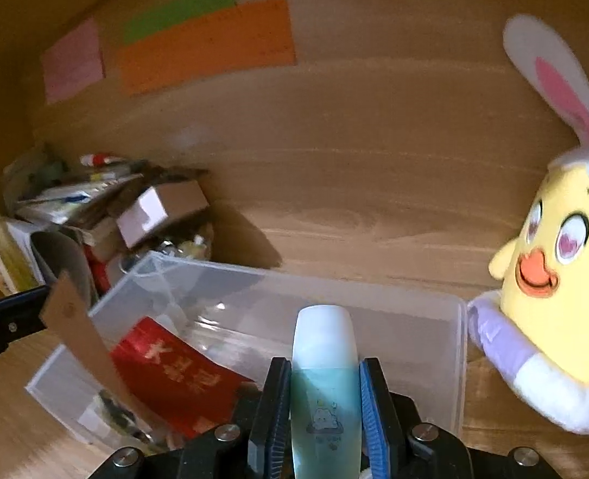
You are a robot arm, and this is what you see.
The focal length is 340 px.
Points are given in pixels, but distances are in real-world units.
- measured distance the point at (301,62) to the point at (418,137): 4.6 inches
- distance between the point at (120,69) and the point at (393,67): 11.6 inches
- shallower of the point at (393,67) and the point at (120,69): the point at (393,67)
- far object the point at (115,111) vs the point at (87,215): the point at (115,111)
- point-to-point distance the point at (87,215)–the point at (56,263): 2.4 inches
